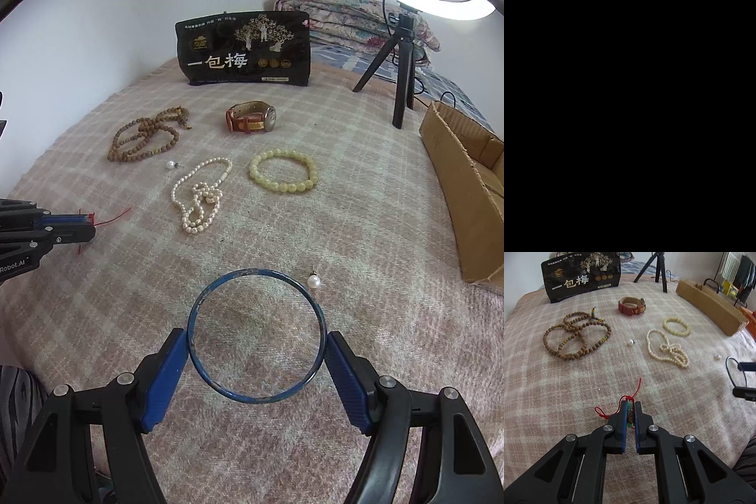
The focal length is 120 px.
Say which is more distant from the camera: point (x=696, y=352) or point (x=714, y=437). Reply in plain English.
Point (x=696, y=352), it's more distant.
What's the camera depth reading for the plaid blanket seen at (x=532, y=387), in m? Reply in plain English.
The plaid blanket seen at (x=532, y=387) sits about 0.129 meters away.
Estimate the camera's range to point (x=643, y=342). Measure in m. Reply in plain English.
Estimated at 0.184 meters.
Now find how far point (x=696, y=352) is from point (x=611, y=355). Measure in m. Reply in plain English.
~0.145 meters
How far is point (x=578, y=371) away from the plaid blanket seen at (x=532, y=387), in m? Reply in plain English.
That's roughly 0.077 meters.
camera to point (x=669, y=419) distance pls
Measure in m. Reply in plain English.
About 0.132 meters.
In this picture, how far from the camera is point (x=648, y=385), in m? Reply in plain English.
0.150 meters.
how far away is point (x=669, y=419) from point (x=643, y=342)
Measure in m. Reply in plain English.
It's about 0.122 meters.
